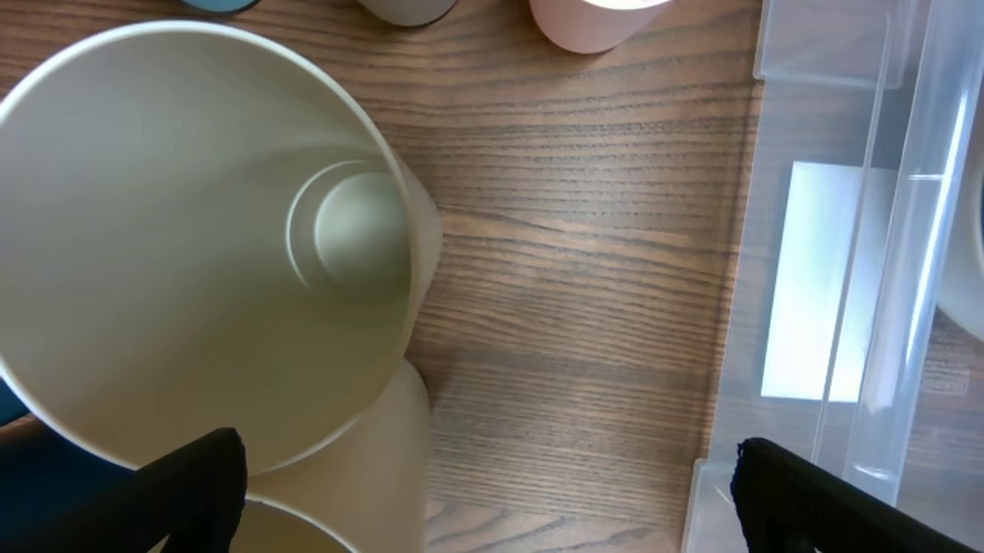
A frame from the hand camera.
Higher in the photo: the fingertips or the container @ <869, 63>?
the container @ <869, 63>
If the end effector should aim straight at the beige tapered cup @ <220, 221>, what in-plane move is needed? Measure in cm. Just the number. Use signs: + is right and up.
[-10.0, +1.0]
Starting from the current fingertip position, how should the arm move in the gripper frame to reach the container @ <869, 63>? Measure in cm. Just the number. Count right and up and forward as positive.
[+18.8, +6.0, +19.8]
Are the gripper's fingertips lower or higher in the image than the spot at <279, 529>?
higher
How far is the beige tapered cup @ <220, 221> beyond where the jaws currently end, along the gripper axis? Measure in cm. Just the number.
10.2
